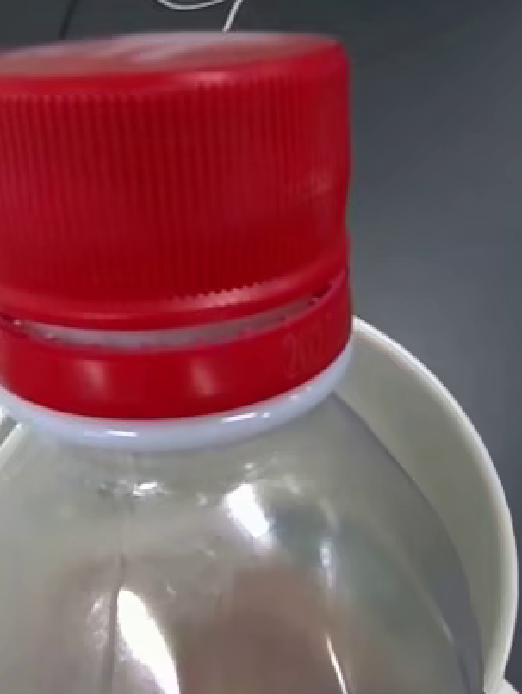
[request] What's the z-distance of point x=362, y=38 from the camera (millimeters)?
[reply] About 1472 mm
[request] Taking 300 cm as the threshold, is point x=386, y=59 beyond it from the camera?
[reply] Nope
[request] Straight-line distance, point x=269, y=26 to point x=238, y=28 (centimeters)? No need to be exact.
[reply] About 6 cm
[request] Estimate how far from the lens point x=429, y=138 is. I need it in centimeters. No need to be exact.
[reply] About 141 cm
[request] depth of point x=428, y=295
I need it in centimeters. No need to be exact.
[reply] About 131 cm
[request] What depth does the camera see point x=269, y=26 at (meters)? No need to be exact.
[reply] About 1.48 m
